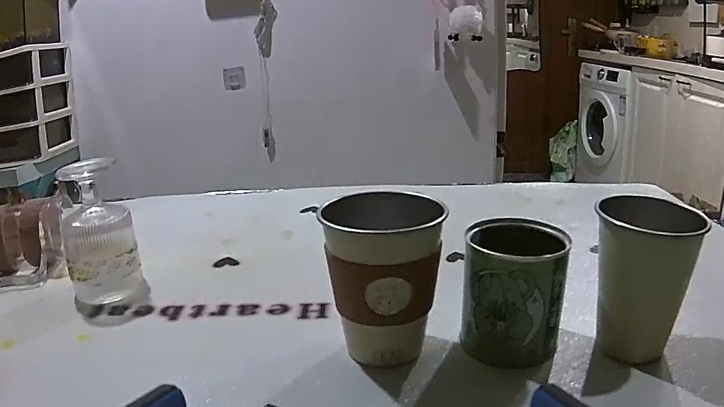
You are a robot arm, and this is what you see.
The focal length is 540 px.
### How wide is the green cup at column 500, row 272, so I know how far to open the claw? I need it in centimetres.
6.6cm.

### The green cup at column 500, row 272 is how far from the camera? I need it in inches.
12.7in.

